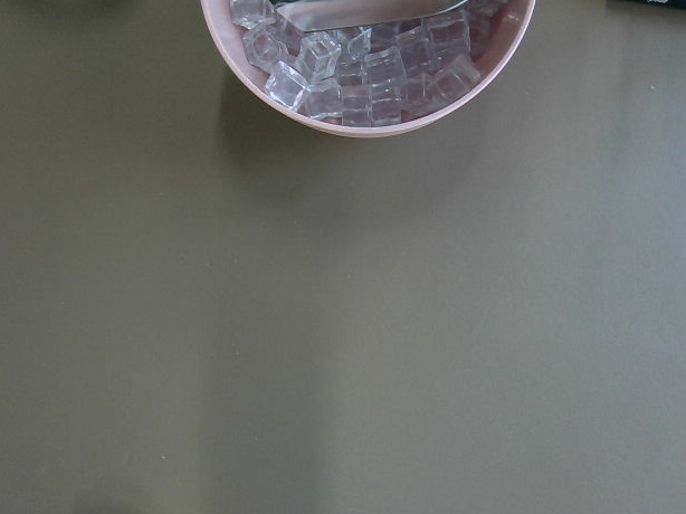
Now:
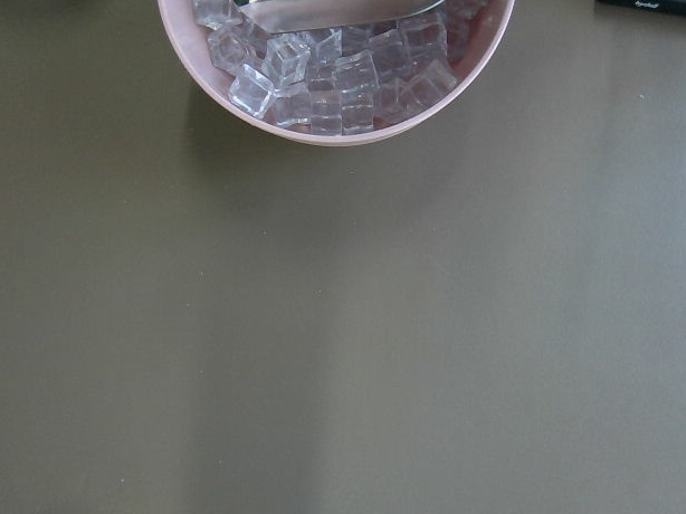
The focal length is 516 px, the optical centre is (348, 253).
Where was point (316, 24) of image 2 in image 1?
[347, 22]
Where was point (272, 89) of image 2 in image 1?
[306, 85]
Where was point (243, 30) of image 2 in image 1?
[276, 29]
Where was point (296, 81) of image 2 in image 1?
[327, 76]
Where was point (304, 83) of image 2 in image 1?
[334, 78]
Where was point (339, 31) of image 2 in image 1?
[368, 29]
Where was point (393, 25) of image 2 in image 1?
[418, 22]
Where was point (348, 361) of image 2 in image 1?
[376, 342]
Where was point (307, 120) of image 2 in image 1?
[338, 113]
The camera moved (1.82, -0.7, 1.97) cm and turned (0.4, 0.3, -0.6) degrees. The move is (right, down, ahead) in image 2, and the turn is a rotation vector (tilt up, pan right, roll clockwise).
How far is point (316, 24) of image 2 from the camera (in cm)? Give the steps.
In image 1: (347, 22)
Lens distortion: small
With the camera's turn undone = (347, 22) rotated by (-0.4, -0.3, 0.6) degrees = (347, 26)
Shift in x = 347 - 316 = 31 px
Pixels from centre = 347 - 348 = -1 px
Depth = (focal length · move right - pixels from centre · move ahead) / shift = (516 · 1.82 - (-1) · 1.97) / 31 = (939.12 - (-1.97)) / 31 = 941.09 / 31 = 30.4 cm
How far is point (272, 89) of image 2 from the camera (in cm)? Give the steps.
In image 1: (306, 85)
Lens distortion: small
With the camera's turn undone = (306, 85) rotated by (-0.4, -0.3, 0.6) degrees = (305, 88)
Shift in x = 305 - 272 = 33 px
Pixels from centre = 305 - 348 = -43 px
Depth = (focal length · move right - pixels from centre · move ahead) / shift = (516 · 1.82 - (-43) · 1.97) / 33 = (939.12 - (-84.71)) / 33 = 1023.83 / 33 = 31.0 cm
